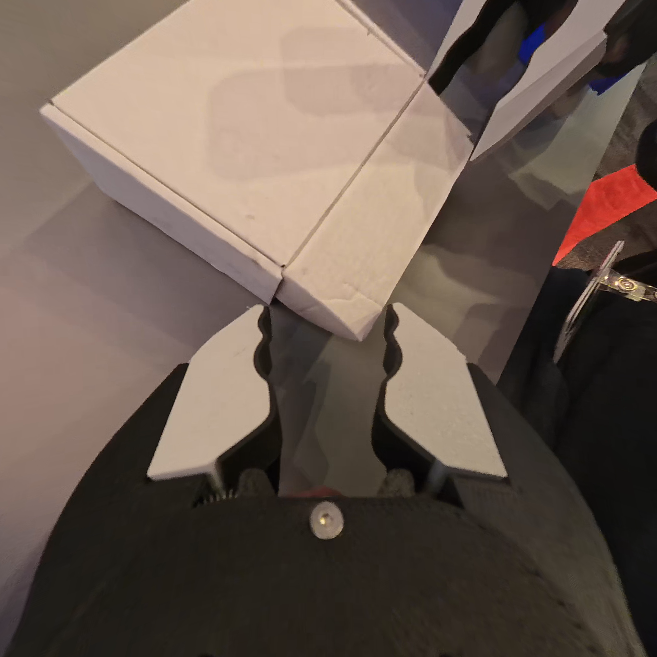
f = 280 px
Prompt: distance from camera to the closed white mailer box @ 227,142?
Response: 11.4 centimeters

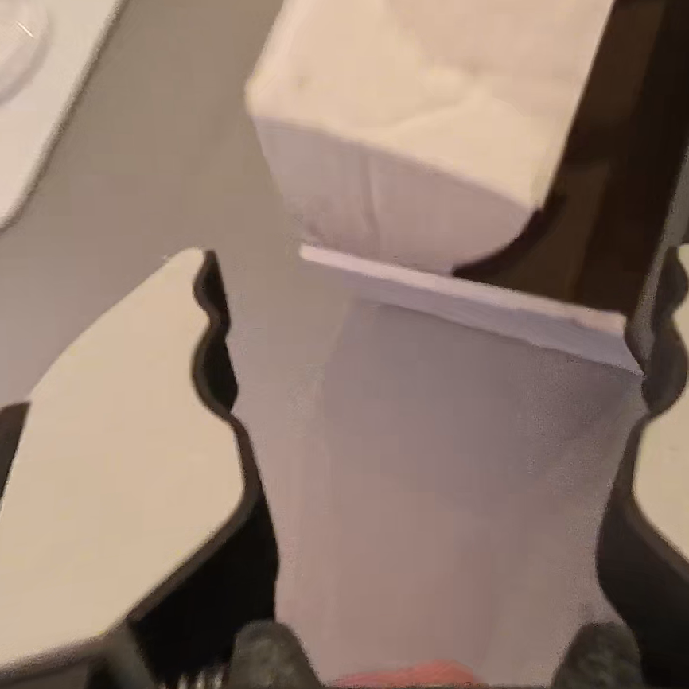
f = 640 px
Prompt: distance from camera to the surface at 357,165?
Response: 11.0 centimeters

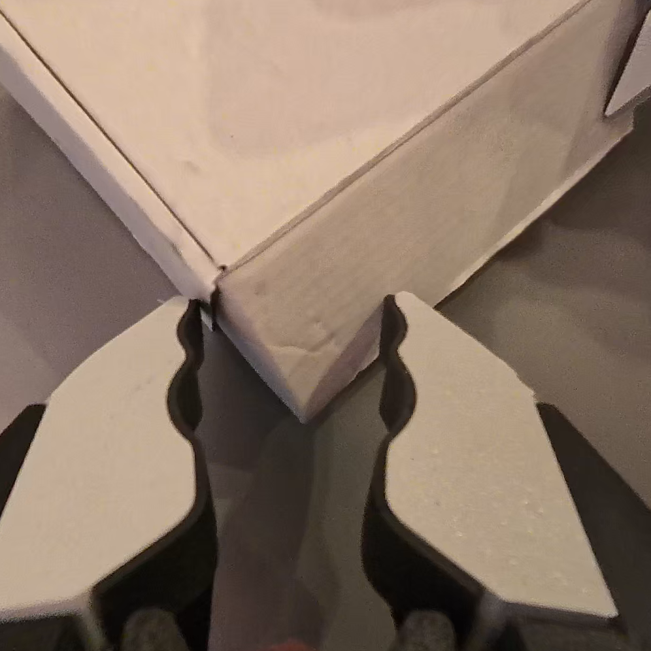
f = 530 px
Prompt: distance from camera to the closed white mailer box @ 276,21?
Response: 13.0 centimeters

